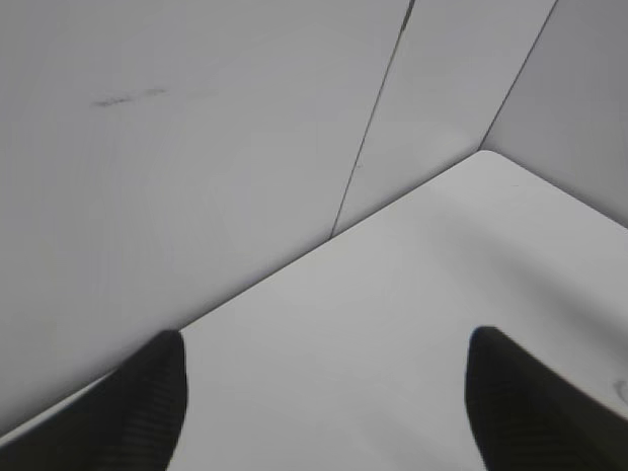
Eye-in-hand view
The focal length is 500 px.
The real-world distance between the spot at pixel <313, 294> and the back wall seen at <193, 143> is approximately 0.235 meters.
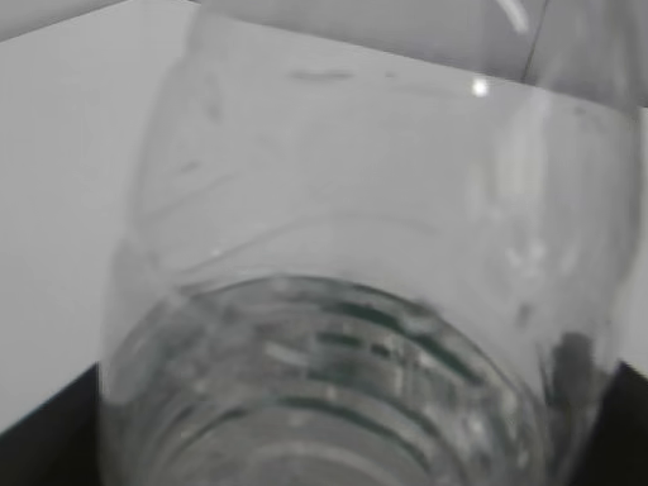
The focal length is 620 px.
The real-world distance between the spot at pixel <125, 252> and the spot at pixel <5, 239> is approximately 0.044 meters.
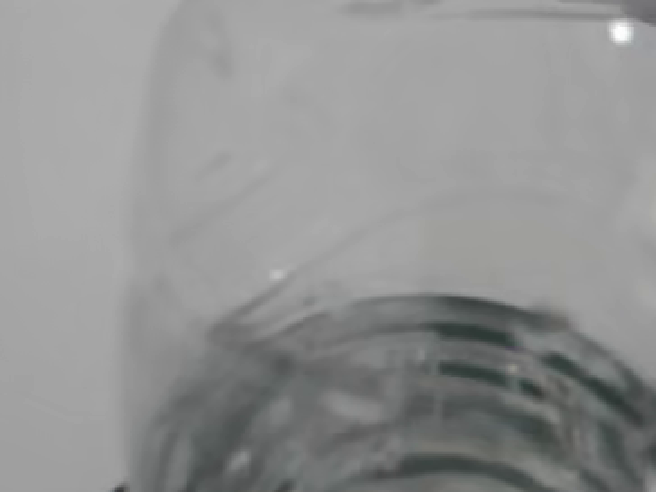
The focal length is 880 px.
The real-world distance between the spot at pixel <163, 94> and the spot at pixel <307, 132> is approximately 0.062 meters.
